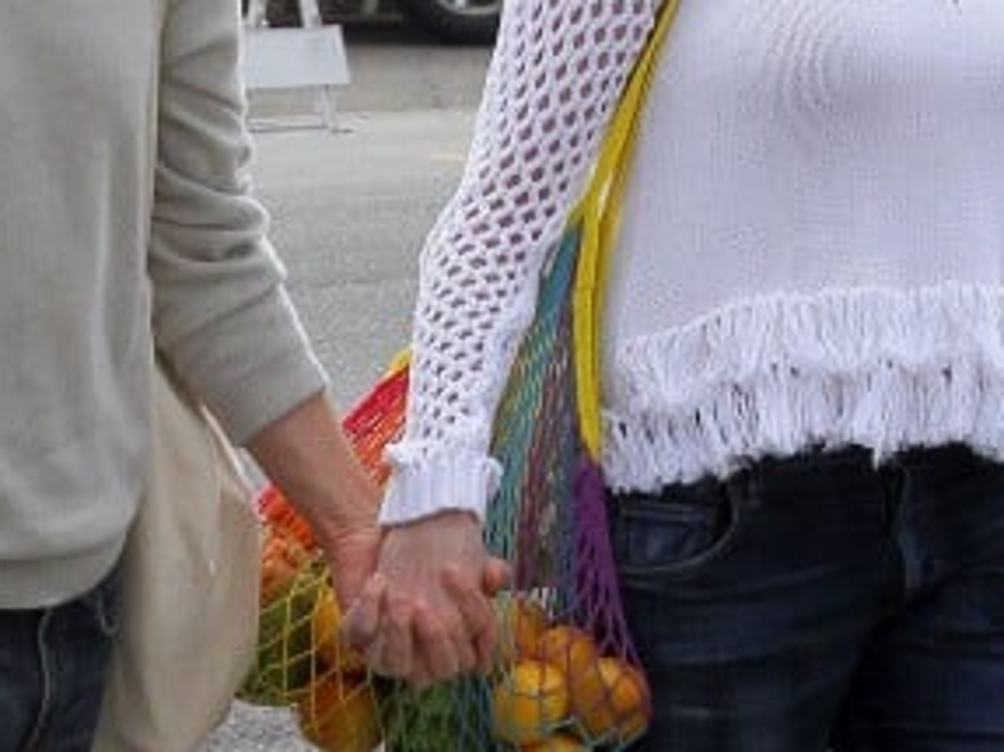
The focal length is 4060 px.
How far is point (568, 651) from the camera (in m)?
3.348
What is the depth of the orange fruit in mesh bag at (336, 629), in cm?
346.7
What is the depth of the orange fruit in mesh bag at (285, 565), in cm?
353.6
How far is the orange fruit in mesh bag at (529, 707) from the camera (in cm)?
333.2
